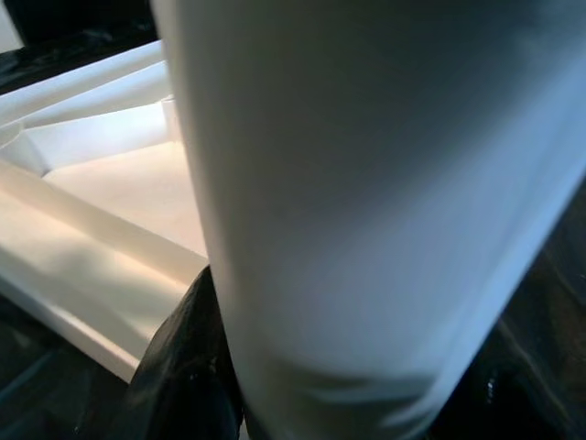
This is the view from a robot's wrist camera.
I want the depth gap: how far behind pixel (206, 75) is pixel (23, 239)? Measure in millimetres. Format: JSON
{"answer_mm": 142}
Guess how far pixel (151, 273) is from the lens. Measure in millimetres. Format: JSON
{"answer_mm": 183}
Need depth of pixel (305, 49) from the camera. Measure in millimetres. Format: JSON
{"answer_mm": 46}
